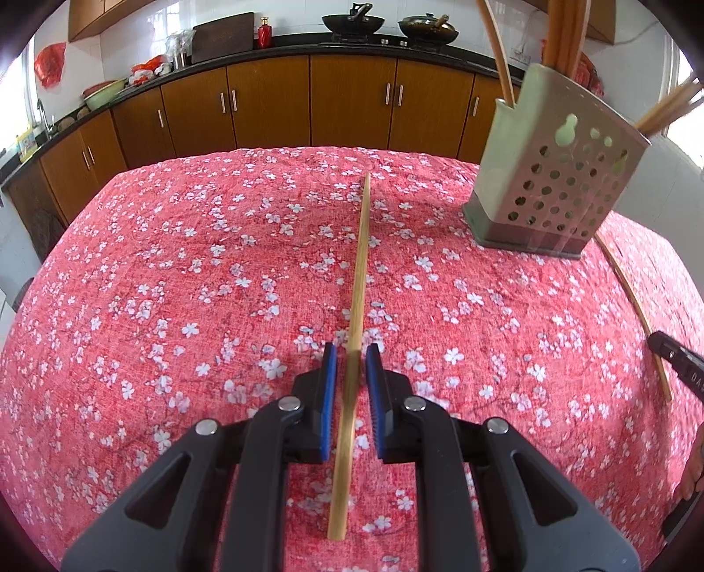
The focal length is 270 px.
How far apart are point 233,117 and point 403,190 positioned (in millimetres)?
1224

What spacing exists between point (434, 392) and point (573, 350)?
110mm

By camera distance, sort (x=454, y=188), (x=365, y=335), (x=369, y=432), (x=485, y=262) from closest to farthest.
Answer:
(x=369, y=432)
(x=365, y=335)
(x=485, y=262)
(x=454, y=188)

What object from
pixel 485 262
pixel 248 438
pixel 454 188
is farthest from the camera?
pixel 454 188

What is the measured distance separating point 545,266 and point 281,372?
8.36 inches

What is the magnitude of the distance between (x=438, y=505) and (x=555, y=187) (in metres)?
0.200

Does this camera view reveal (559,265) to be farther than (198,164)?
No

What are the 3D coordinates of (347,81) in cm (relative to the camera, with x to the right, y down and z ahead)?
(-1.7, -90.3, 93.3)

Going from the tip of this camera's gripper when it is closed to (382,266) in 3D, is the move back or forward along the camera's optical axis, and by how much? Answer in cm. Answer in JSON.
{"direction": "forward", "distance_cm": 4.0}

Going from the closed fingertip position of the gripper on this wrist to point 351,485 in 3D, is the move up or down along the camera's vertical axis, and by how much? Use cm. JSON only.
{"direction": "down", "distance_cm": 4.9}

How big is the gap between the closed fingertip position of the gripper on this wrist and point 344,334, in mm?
14

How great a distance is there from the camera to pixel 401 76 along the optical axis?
91.3cm

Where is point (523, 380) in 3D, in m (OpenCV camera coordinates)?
(0.096, 0.052, 0.122)

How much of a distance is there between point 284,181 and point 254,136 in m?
1.161

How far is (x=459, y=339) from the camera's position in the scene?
0.456 feet

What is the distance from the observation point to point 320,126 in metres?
1.108

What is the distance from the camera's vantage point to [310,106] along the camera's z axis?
1021 mm

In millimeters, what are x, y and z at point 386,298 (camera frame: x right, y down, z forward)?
(20, 6, 155)

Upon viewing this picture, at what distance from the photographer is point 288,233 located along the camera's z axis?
18.9 centimetres

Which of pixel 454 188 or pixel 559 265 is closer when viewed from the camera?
pixel 559 265

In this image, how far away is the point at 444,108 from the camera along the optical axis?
40.45 inches

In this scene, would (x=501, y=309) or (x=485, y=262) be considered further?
(x=485, y=262)

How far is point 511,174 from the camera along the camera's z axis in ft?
0.474

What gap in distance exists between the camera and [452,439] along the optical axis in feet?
0.200

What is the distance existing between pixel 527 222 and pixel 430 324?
0.118 meters

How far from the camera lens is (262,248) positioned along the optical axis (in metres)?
0.176

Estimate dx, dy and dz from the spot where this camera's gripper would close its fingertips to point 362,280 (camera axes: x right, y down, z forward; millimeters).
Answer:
(7, -39, 28)
